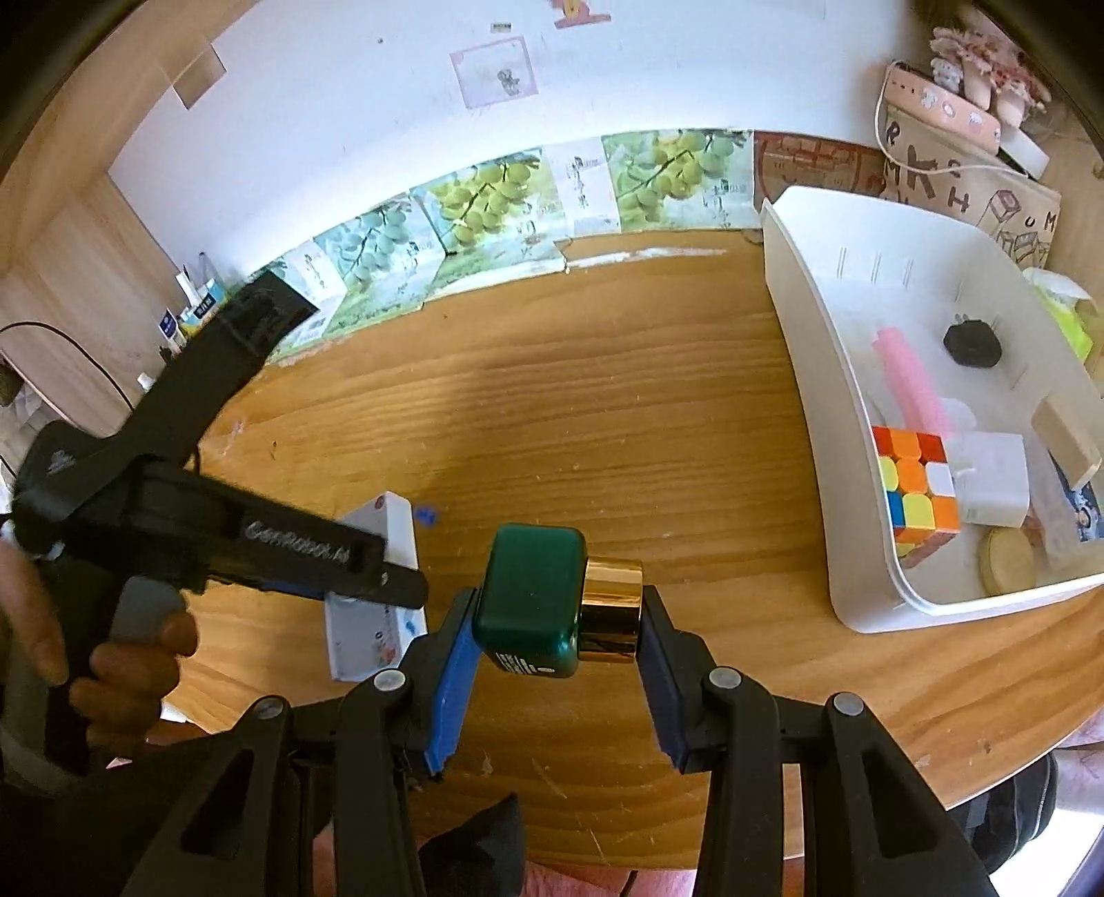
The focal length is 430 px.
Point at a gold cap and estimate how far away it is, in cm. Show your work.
Position in the image: (615, 584)
Opposite edges: (581, 608), (640, 614)
Size in the image = √((640 - 581)² + (614 - 608)²) = 59 px
Physical size ≈ 1.6 cm
Depth = focal length · physical size / size in the image = 430 · 1.6 / 59 = 11.7 cm
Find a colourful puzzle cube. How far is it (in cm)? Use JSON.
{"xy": [918, 481], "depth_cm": 16.0}
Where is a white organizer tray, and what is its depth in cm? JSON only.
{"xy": [853, 265], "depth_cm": 28.1}
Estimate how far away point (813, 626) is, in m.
0.202
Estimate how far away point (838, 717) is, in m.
0.061
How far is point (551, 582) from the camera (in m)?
0.111
